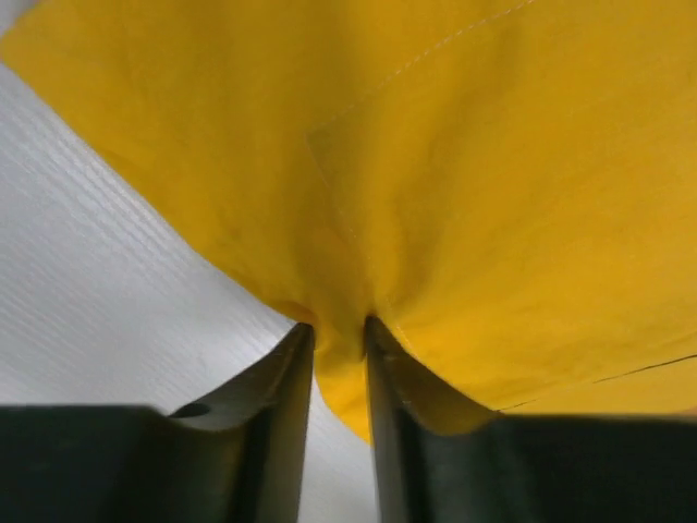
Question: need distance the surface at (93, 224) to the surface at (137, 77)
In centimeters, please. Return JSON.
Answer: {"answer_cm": 4.3}

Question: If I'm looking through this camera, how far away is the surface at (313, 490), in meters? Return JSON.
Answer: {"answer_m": 0.245}

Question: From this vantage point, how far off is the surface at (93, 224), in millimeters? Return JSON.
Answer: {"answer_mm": 112}

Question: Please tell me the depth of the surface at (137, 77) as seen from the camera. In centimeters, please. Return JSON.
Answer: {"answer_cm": 9.1}

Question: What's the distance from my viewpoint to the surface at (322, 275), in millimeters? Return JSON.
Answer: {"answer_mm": 131}

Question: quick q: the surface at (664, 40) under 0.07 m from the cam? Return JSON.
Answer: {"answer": false}

